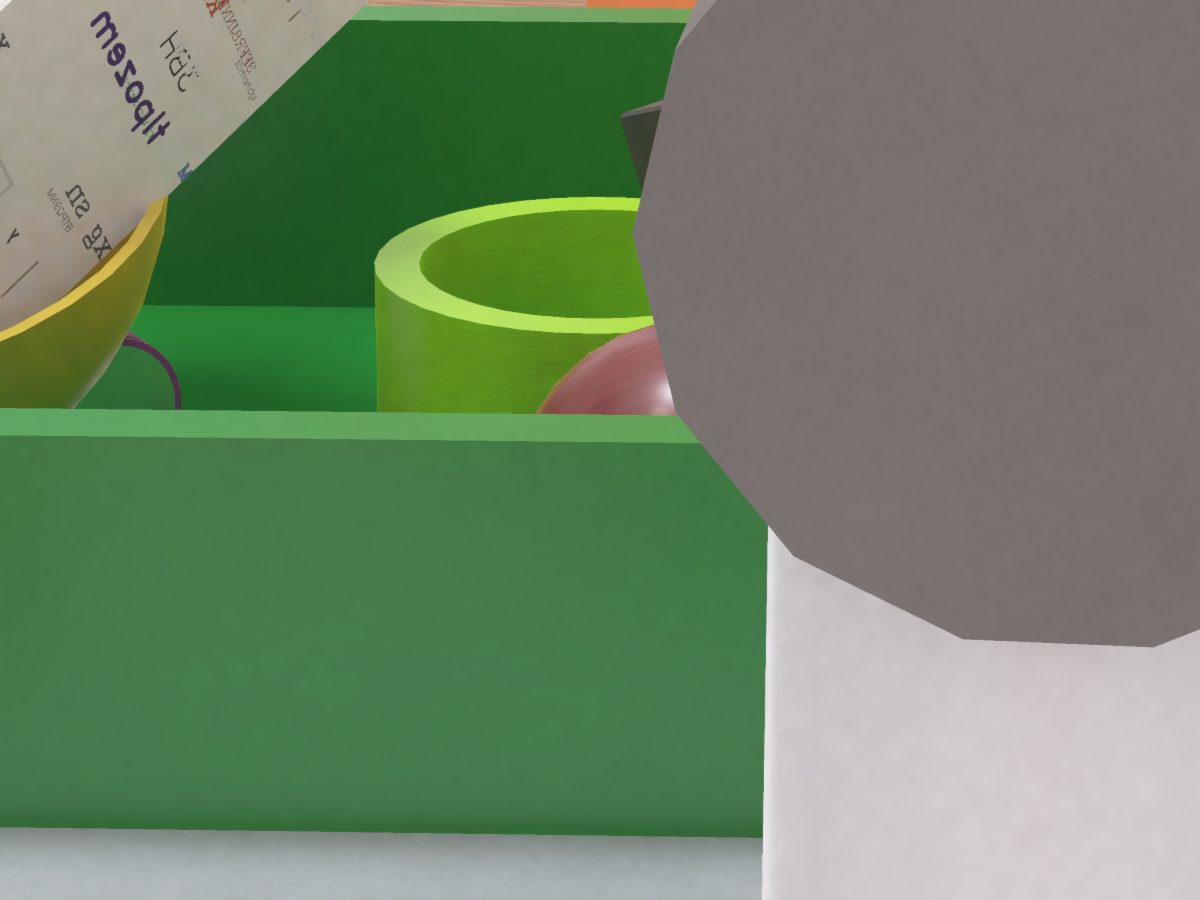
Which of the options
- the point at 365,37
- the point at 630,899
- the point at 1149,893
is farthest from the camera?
the point at 365,37

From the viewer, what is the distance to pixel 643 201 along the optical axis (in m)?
0.436

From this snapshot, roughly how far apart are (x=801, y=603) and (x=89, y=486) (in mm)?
258

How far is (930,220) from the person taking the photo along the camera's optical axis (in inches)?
17.03

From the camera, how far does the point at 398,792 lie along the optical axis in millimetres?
734

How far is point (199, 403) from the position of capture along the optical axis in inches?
37.02

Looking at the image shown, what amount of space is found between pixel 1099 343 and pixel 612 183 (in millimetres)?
562

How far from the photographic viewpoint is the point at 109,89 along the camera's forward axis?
814mm

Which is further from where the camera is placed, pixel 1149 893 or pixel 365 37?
pixel 365 37

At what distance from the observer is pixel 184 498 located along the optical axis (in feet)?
2.349

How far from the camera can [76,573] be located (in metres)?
0.721

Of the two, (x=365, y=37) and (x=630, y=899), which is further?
(x=365, y=37)

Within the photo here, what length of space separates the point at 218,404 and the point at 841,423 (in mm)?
511

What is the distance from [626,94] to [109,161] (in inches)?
7.67

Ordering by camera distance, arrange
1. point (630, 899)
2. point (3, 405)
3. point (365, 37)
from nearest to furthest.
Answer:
point (630, 899) → point (3, 405) → point (365, 37)

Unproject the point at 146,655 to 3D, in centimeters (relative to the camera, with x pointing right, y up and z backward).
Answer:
(-8.0, -3.6, -72.7)

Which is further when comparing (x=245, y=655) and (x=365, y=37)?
(x=365, y=37)

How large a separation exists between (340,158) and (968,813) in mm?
541

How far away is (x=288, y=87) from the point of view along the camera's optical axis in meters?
0.986

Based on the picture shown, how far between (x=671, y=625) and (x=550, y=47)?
289 millimetres

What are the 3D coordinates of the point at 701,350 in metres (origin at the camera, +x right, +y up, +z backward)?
(0.011, 0.011, -0.441)

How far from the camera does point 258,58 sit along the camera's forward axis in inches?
33.18

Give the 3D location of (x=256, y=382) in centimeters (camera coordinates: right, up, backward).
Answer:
(-7.9, 1.6, -95.4)
